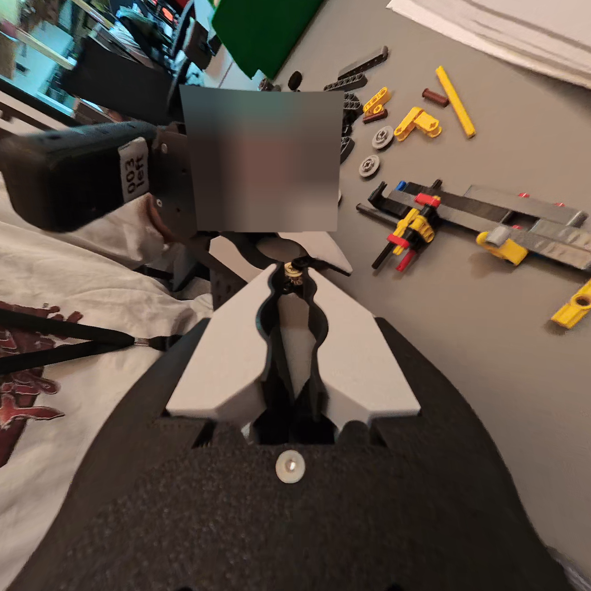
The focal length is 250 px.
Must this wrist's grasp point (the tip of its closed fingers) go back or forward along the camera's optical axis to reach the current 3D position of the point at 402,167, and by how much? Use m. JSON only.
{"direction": "forward", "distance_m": 0.041}

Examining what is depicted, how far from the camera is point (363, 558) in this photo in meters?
0.04

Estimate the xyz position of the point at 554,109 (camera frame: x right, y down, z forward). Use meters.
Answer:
(0.141, -0.101, 0.135)

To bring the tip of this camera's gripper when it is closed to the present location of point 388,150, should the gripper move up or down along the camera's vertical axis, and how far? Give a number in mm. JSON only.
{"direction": "up", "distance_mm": 106}

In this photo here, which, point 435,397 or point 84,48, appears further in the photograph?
point 84,48

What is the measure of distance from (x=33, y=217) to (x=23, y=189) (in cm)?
1.4

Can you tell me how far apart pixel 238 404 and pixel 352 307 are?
0.188 feet

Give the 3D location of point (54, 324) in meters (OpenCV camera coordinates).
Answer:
(-0.249, 0.030, 0.257)

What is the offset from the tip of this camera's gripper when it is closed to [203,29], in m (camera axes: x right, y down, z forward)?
(-0.239, -0.675, 0.491)

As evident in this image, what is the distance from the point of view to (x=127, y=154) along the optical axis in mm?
152

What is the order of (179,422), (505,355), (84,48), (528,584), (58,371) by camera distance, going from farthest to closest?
(84,48) > (58,371) > (505,355) > (179,422) > (528,584)

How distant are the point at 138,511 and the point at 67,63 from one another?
726.0 cm

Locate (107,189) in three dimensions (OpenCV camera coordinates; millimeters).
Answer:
(-111, -63, 146)

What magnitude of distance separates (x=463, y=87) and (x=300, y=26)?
0.984 feet

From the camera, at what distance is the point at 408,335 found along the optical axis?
164 mm

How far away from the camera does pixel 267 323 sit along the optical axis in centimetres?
10.1

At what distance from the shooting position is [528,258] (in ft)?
0.42

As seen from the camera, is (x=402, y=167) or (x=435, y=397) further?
(x=402, y=167)

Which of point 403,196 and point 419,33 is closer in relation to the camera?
point 403,196

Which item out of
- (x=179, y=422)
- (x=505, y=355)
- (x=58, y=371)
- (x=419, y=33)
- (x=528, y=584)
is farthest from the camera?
(x=58, y=371)

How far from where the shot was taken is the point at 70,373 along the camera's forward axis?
0.26 m

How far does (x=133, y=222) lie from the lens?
389 mm

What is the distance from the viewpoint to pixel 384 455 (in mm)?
51

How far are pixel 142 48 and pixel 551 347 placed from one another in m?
4.83

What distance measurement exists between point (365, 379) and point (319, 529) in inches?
1.47

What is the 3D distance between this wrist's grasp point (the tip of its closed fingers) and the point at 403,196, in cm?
9.9

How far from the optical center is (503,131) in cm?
14.9
